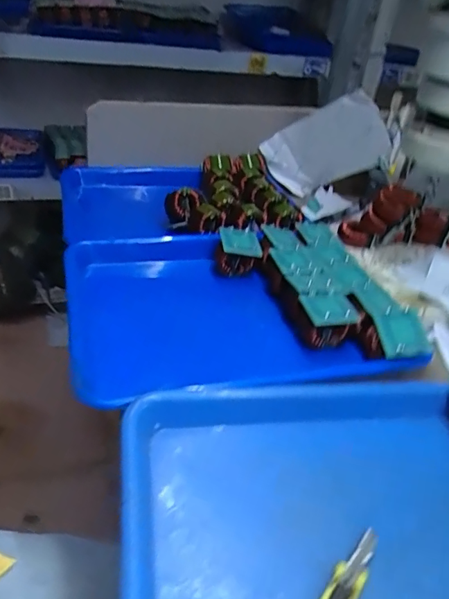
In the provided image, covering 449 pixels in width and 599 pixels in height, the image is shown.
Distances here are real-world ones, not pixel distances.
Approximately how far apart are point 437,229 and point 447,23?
259 millimetres

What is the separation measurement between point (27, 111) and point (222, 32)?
29.27 inches

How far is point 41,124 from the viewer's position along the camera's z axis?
5.585 feet

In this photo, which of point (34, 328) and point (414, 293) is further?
point (34, 328)

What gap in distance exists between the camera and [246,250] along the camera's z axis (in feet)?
1.811

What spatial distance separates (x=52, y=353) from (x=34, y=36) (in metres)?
0.946

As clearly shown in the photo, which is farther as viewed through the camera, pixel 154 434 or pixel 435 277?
pixel 435 277

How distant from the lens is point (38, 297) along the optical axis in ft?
5.237

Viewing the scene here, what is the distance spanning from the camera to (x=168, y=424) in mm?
364

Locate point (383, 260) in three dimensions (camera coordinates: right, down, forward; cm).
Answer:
(20.4, -5.0, 60.8)

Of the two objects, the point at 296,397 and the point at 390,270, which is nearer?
the point at 296,397

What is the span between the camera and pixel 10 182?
53.76 inches

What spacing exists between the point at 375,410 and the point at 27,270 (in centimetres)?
147.3

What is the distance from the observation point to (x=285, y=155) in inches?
32.80

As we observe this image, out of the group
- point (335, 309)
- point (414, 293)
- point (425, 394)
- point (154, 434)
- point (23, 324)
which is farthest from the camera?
point (23, 324)

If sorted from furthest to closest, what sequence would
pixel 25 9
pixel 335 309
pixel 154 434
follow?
pixel 25 9, pixel 335 309, pixel 154 434

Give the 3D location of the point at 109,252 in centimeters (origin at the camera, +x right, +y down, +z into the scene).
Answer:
(-13.5, -5.5, 55.3)

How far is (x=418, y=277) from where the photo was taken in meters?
0.561

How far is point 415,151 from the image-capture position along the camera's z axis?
50.6 centimetres

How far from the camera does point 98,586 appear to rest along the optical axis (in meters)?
0.378

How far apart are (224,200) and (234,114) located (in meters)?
0.282

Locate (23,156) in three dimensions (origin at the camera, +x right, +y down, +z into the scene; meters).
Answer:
(-0.624, -0.443, 1.464)

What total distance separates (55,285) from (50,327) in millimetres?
156
